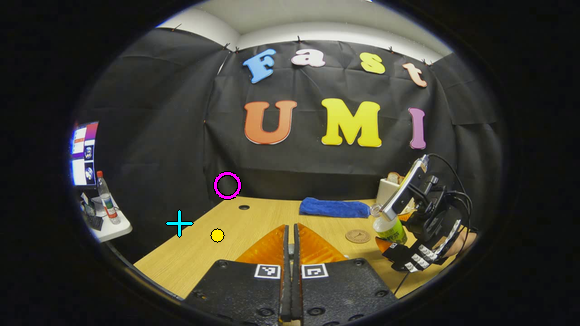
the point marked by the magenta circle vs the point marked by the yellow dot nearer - The point marked by the yellow dot.
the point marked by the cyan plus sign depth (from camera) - 0.59 meters.
